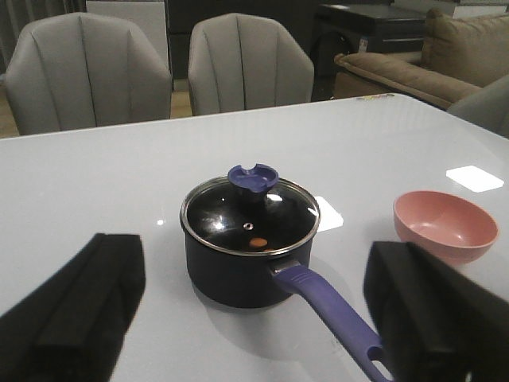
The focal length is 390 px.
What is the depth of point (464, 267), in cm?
53.1
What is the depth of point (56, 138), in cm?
83.7
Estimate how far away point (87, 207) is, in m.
0.624
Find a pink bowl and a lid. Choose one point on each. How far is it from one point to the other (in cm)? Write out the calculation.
Pink bowl: pixel (451, 227), depth ≈ 57.6 cm
Lid: pixel (248, 212), depth ≈ 46.1 cm
Difference in the image plane ≈ 29.7 cm
Depth difference = 57.6 − 46.1 = 11.5 cm
Distance = √(difference in the image plane² + depth difference²) = √(29.7² + 11.5²) = 31.8 cm
